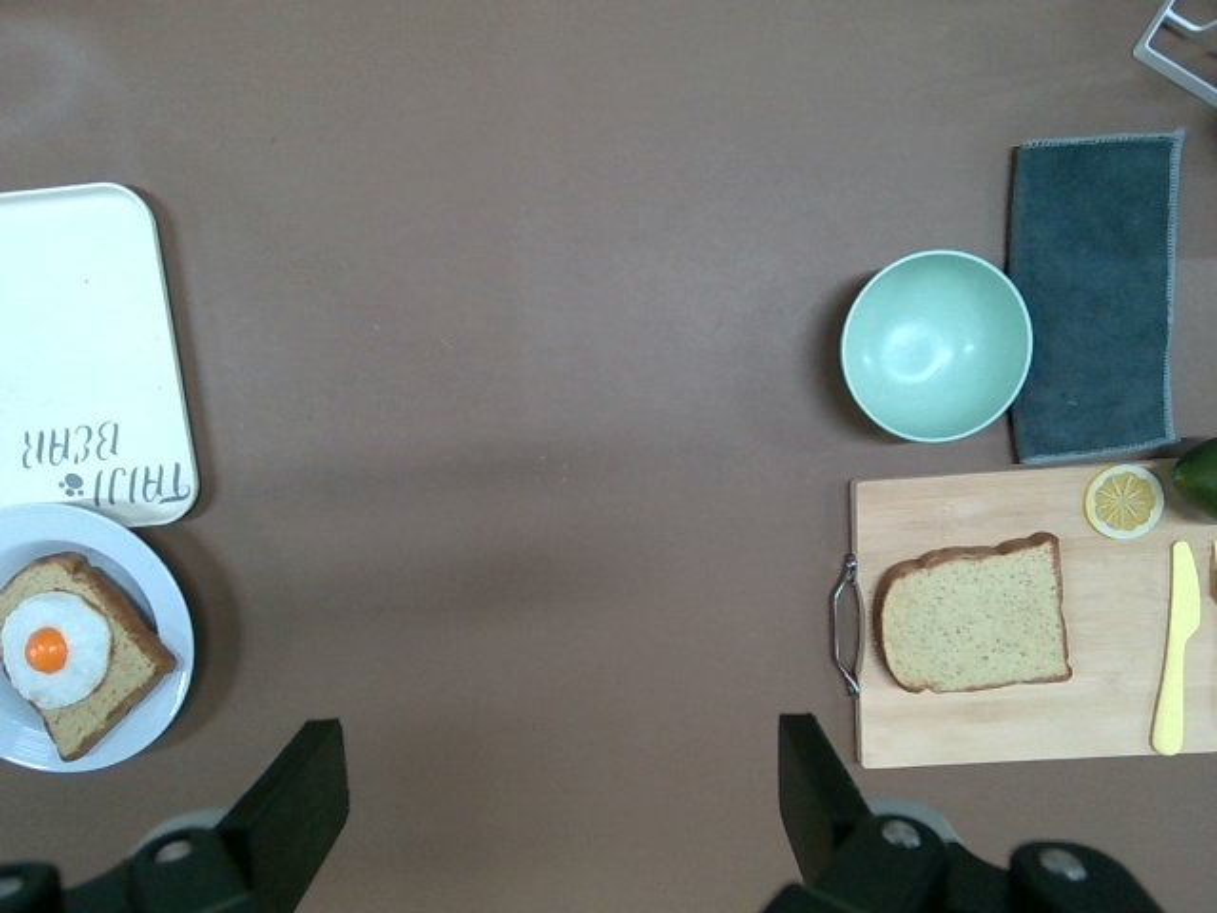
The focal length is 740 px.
### If this photo were printed across a two-page spread, which page would the yellow knife at pixel column 1185, row 581 be on, right or left?
Options: right | left
right

### Moving sideways, through which edge could the yellow knife at pixel column 1185, row 581 leave the frame after the shorter trip: left or right?
Options: left | right
right

### If this photo were cut into a left photo and a right photo, which one, right or left, would the lemon slice at pixel column 1126, row 499 mostly be missing from?
Options: right | left
left

